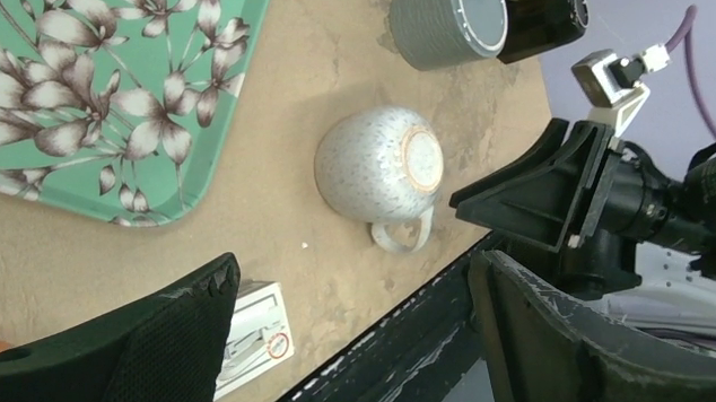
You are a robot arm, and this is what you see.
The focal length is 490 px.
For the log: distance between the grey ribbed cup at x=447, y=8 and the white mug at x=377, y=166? approximately 0.183 m
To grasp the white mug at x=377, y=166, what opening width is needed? approximately 0.101 m
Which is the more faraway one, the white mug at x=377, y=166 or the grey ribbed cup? the grey ribbed cup
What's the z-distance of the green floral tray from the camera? approximately 0.284 m
